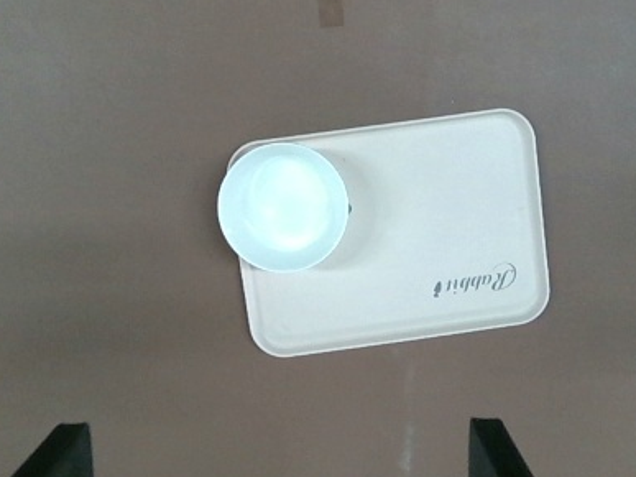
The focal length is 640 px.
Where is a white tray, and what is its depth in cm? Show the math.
Location: (441, 250)
Edges: (377, 126), (405, 339)
Size in the image = √((405 − 377)² + (339 − 126)²) = 215 px
Physical size ≈ 21.7 cm
Distance from the camera = focal length × physical size ÷ size in the image = 640 × 21.7 ÷ 215 = 64.6 cm
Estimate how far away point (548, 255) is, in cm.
64.7
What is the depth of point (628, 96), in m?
0.633
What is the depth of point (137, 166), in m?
0.630
